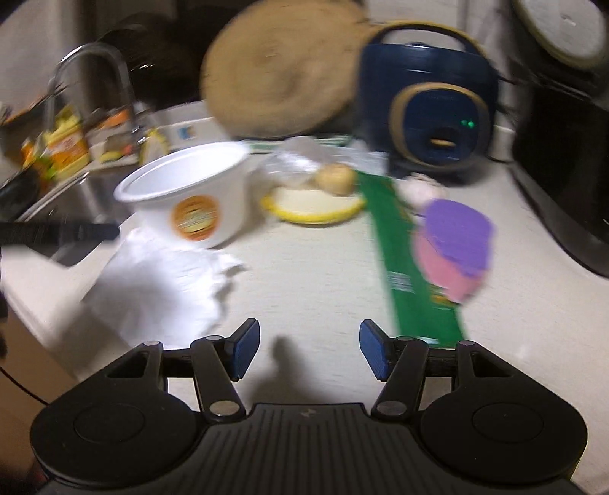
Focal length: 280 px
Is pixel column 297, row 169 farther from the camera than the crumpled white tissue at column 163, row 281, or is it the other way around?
Pixel column 297, row 169

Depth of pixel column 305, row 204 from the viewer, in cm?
Around 29.5 cm

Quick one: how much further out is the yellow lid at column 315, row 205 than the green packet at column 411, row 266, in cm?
Around 8.3 cm

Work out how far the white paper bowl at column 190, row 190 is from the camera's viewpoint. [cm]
Around 21.9 cm

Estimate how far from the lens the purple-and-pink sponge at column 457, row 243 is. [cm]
Around 19.3 cm

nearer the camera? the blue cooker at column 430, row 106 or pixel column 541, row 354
Pixel column 541, row 354

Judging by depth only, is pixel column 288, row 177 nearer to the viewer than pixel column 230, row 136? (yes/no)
Yes

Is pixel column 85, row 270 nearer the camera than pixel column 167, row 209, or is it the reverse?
Pixel column 167, row 209

